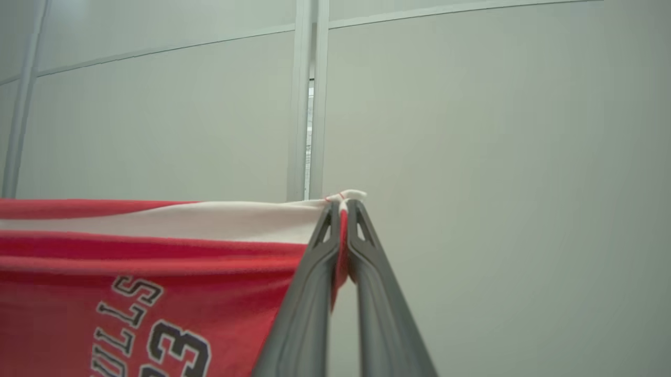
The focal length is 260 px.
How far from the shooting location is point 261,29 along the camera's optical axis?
0.568m

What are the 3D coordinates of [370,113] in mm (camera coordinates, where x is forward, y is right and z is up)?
(534, 74, 152)

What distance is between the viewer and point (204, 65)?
1.919 feet

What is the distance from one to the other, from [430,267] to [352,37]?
50.0 centimetres

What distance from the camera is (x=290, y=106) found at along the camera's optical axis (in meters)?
0.550

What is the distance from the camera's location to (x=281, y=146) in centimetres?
54.7

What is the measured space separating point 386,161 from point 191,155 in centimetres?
42.5

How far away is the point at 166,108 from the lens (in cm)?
58.8

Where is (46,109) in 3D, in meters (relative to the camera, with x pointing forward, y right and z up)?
(0.640, -0.752, 0.202)

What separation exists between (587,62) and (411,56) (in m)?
0.313

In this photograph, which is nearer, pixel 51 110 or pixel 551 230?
pixel 551 230

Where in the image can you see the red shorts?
[131, 273]

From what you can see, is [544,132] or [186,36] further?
[186,36]

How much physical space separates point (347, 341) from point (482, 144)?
461mm

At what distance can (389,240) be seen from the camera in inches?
20.10

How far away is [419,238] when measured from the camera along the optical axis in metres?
0.502

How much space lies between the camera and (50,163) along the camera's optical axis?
0.659 m

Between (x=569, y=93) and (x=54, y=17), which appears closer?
(x=569, y=93)
